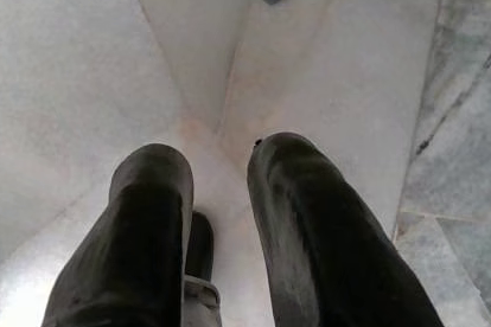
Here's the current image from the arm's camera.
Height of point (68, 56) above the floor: 0mm
